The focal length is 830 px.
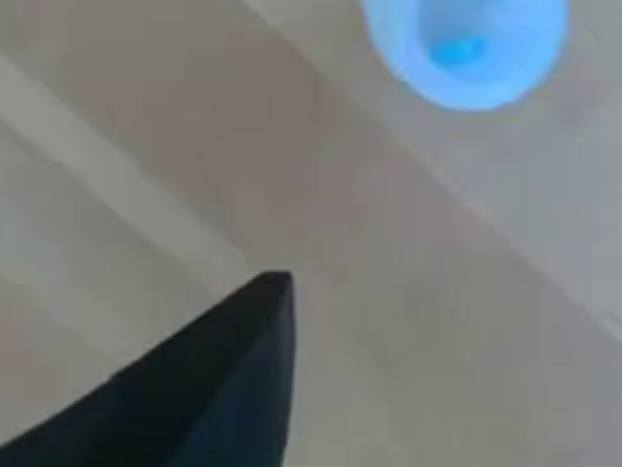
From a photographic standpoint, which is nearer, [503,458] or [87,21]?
[87,21]

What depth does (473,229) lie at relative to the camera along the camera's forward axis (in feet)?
0.68

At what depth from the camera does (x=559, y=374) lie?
219 millimetres

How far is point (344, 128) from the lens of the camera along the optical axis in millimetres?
201

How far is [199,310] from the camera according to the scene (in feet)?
0.71

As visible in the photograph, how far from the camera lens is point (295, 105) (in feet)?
0.66

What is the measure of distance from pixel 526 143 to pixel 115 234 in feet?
0.35

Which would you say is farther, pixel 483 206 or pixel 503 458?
pixel 503 458

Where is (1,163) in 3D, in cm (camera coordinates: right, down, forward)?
(-7.5, -1.7, 20.7)

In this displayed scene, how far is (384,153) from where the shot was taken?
20.2cm

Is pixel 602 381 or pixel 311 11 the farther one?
pixel 602 381

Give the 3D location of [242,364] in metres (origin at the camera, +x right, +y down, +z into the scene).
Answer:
(-0.006, 0.012, 0.081)

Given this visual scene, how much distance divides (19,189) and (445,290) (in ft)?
0.36

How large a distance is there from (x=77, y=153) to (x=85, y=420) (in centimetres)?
14.6

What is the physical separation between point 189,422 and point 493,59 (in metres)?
0.09

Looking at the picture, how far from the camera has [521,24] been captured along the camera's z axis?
0.13m

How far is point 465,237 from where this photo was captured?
208mm

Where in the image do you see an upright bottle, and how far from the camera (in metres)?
(460,19), 0.132 metres
